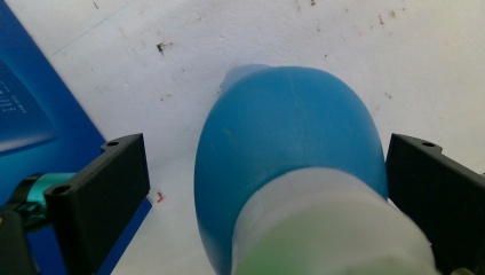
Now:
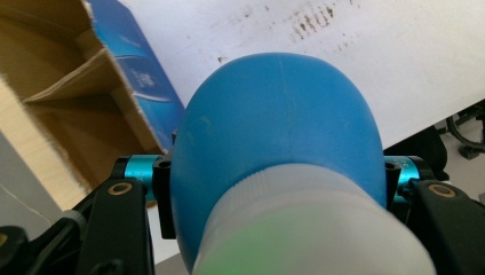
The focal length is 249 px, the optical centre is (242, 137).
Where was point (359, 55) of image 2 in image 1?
[417, 34]
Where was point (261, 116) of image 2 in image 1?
moved
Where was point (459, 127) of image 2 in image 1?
hidden
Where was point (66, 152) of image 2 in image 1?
out of view
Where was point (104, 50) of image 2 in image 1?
out of view
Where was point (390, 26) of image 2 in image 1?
out of view
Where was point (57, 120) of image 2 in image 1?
out of view
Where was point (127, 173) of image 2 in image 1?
on the gripper
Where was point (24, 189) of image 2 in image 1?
out of view
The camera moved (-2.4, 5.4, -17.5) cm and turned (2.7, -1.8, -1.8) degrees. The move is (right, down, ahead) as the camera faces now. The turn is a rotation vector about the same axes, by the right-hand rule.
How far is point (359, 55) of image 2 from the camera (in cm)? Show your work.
In image 1: (417, 34)
Lens distortion: small
Without the rotation = (417, 34) rotated by (-2.7, 1.8, 1.8) degrees = (429, 51)
Parallax in x = 429 - 359 = 70 px
Pixels from centre = 429 - 242 = 187 px
Depth = (focal length * move right - pixels from centre * move ahead) / parallax = (249 * (-2.4) - 187 * (-17.5)) / 70 = (-597.6 - (-3272.5)) / 70 = 2674.9 / 70 = 38.2 cm
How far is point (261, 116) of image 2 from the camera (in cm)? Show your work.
In image 1: it moved, so can't triangulate
Depth ≈ 8.3 cm
